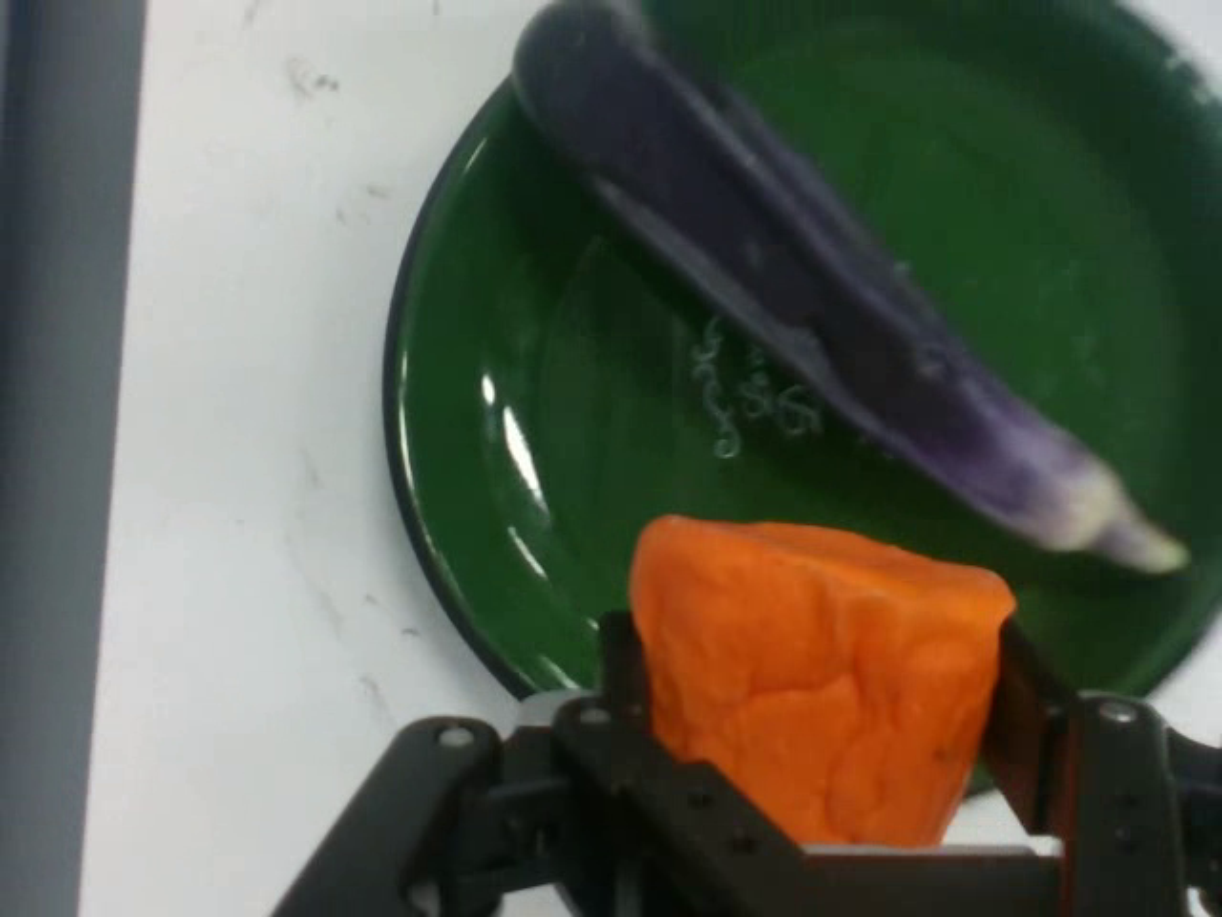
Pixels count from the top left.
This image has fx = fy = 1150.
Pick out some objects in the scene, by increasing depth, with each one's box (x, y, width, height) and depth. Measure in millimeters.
purple eggplant: [514, 0, 674, 573], 282 mm
green plate: [384, 0, 838, 695], 305 mm

